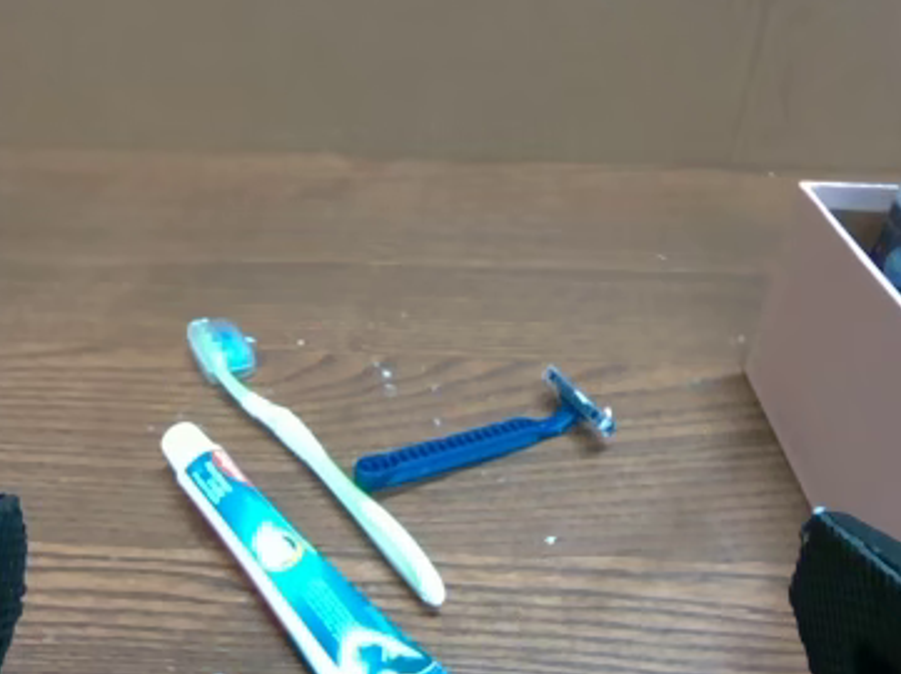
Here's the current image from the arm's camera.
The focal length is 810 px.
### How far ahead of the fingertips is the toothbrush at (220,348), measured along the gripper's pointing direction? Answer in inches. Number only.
10.0

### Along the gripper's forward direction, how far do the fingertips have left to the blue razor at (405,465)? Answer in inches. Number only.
7.2

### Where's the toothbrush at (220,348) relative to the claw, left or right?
left

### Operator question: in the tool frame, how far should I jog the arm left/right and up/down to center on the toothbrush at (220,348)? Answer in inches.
left by 3.4, down by 5.4

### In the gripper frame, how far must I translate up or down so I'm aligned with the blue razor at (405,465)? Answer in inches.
down by 5.7

